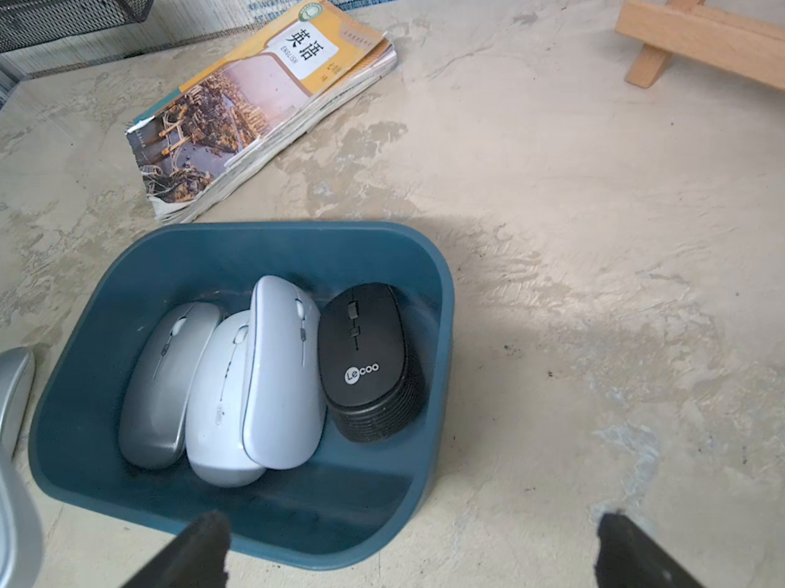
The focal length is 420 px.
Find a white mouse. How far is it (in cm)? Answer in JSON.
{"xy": [221, 463], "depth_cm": 24.9}
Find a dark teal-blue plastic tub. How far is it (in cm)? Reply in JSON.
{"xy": [325, 512], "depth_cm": 24.5}
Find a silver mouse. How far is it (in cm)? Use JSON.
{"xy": [163, 375], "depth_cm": 28.8}
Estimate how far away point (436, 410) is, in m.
0.190
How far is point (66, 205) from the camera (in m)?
0.461
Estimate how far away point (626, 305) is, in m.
0.254
